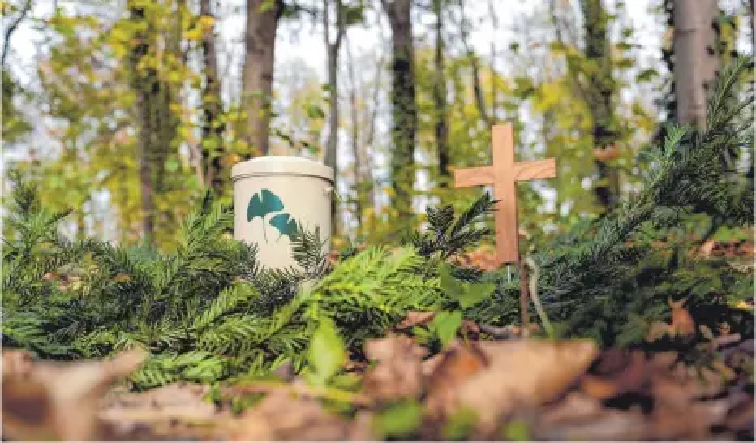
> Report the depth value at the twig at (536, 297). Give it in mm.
~1130 mm
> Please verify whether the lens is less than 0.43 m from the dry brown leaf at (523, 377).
no
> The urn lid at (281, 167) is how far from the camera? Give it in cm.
~176.5 cm
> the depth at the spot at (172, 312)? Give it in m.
~1.331 m
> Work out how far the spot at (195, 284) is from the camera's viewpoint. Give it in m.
~1.395 m
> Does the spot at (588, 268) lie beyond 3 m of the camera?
no
